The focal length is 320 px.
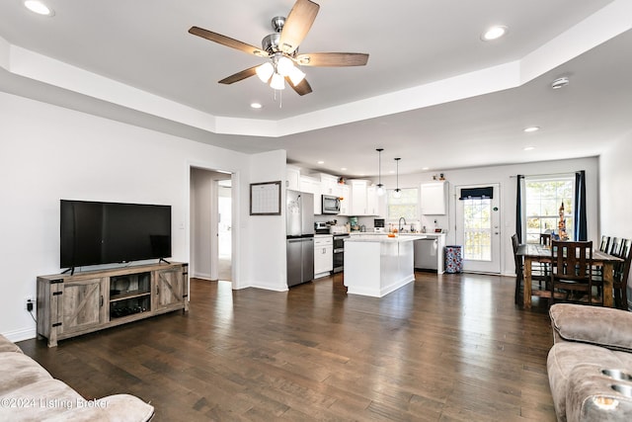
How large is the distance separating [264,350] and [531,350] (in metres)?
2.50

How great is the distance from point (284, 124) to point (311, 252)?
2708mm

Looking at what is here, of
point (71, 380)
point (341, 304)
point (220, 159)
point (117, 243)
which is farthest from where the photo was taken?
point (220, 159)

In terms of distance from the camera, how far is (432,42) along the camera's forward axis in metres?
2.71

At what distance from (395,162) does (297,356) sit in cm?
492

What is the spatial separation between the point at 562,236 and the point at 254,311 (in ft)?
16.5

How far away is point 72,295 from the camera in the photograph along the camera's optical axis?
10.7 feet

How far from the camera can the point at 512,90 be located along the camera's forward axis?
122 inches

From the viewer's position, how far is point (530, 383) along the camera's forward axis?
2375mm

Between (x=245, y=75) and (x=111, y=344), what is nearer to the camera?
(x=245, y=75)

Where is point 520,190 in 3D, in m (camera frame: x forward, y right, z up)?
(6.95, 4.43, 0.45)

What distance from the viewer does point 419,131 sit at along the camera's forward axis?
4.51m

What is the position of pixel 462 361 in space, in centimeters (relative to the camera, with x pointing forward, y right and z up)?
(278, 127, -130)

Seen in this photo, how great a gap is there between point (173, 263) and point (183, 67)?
244cm

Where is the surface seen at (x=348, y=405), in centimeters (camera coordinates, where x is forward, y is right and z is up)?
(212, 21, -129)

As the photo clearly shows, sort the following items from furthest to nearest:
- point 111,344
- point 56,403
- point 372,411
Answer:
point 111,344 > point 372,411 > point 56,403

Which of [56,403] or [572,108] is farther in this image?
[572,108]

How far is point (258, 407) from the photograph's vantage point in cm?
210

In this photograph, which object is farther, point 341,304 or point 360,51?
point 341,304

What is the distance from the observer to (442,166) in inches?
287

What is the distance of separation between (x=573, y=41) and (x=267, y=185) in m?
4.47

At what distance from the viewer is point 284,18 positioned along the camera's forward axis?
241 centimetres

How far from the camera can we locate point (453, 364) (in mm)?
2727
